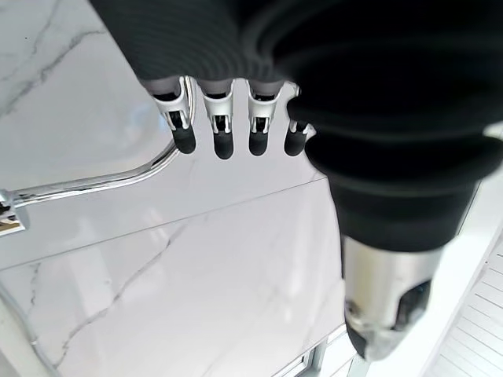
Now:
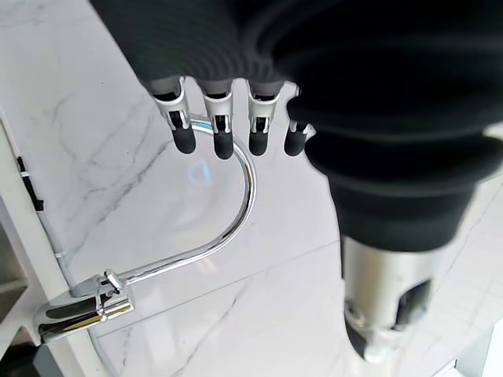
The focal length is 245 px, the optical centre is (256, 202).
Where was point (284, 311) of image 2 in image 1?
[224, 256]
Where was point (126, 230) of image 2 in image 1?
[27, 143]
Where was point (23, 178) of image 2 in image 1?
out of view
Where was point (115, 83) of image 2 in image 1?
out of view
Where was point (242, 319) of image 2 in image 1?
[178, 261]
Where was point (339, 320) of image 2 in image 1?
[277, 267]
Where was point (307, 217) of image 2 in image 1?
[256, 161]
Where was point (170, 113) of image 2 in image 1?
on the gripper
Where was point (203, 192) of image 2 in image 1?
[134, 110]
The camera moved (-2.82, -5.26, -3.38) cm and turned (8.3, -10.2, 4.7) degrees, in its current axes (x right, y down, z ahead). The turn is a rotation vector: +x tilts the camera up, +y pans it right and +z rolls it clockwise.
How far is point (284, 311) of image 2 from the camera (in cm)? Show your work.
Same point in image 1: (224, 256)
Lens distortion: small
With the camera's turn undone = (224, 256) rotated by (-8.3, 10.2, -4.7) degrees = (274, 295)
Parallax in y = 295 - 311 = -16 px
Pixels from centre = 295 - 202 = 93 px
Depth = (focal length · move down - pixels from centre · move ahead) / parallax = (245 · (-5.26) - 93 · (-3.38)) / (-16) = (-1288.7 - (-314.34)) / (-16) = -974.36 / (-16) = 60.9 cm
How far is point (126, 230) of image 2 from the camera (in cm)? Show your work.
Same point in image 1: (27, 143)
Lens distortion: small
With the camera's turn undone = (27, 143) rotated by (-8.3, 10.2, -4.7) degrees = (99, 199)
Parallax in y = 199 - 230 = -31 px
Pixels from centre = 199 - 202 = -3 px
Depth = (focal length · move down - pixels from centre · move ahead) / parallax = (245 · (-5.26) - (-3) · (-3.38)) / (-31) = (-1288.7 - 10.14) / (-31) = -1298.84 / (-31) = 41.9 cm
